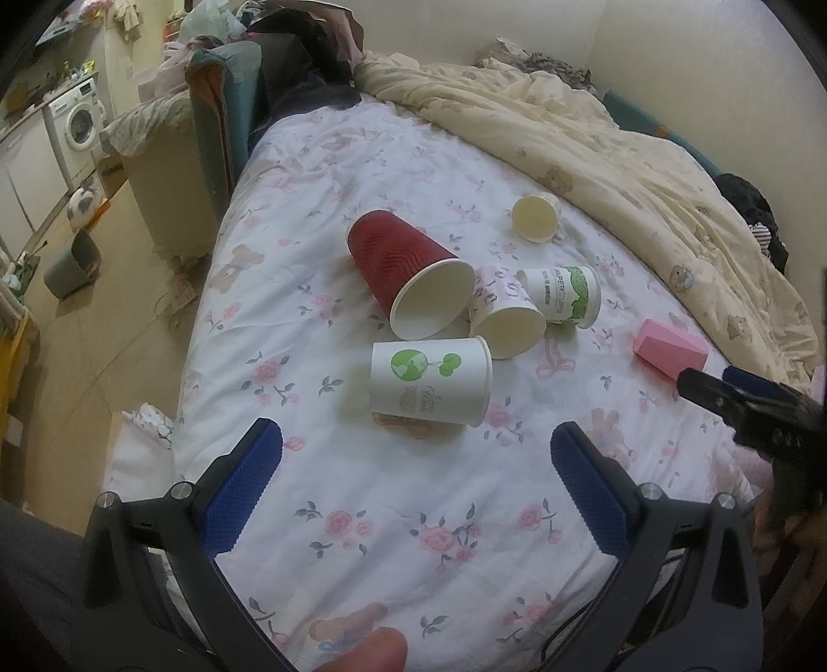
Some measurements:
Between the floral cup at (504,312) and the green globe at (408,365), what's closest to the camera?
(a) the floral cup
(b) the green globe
b
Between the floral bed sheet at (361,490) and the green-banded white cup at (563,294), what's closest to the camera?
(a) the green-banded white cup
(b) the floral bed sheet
b
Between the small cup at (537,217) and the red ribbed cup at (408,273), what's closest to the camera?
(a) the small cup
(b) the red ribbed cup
b
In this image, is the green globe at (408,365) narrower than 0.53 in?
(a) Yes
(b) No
b
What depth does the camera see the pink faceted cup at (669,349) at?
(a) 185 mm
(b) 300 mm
b
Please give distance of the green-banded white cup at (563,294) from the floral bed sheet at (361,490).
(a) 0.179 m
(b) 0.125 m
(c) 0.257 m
c
